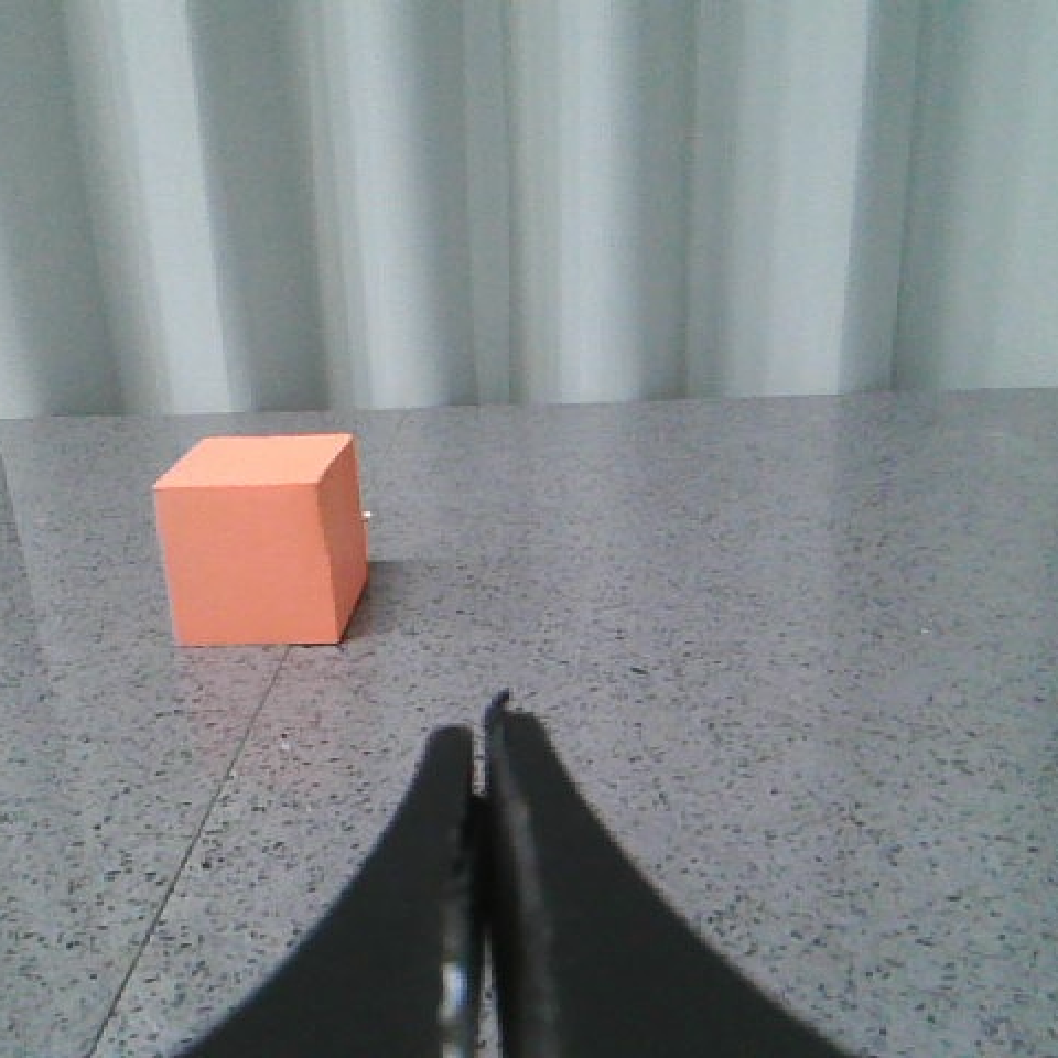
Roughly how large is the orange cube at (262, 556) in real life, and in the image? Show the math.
Actual size ≈ 8.1 cm
Opposite edges: (258, 437), (266, 644)
Apparent size = √((266 − 258)² + (644 − 437)²) = 207 px
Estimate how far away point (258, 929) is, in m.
0.255
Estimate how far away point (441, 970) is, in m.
0.070
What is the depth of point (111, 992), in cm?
23.9
